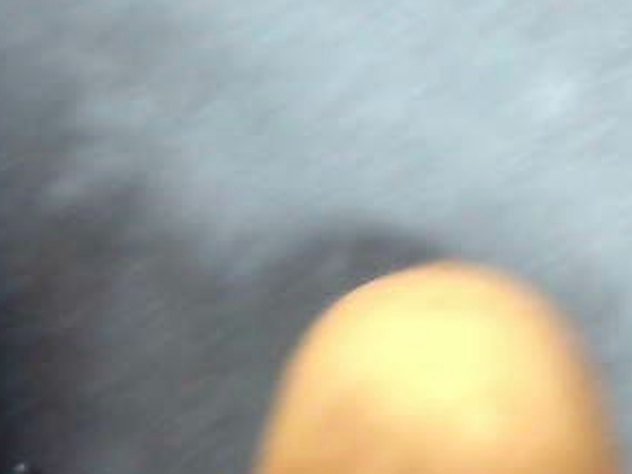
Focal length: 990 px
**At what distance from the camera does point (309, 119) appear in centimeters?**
It's roughly 21.0 cm from the lens.

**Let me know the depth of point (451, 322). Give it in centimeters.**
15.2 cm or so.

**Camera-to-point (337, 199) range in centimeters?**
It's 20.5 cm away.

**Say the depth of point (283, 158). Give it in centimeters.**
The depth is 20.9 cm.

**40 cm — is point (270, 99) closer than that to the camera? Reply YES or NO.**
YES

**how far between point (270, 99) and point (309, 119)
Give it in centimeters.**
My estimate is 1.0 cm.

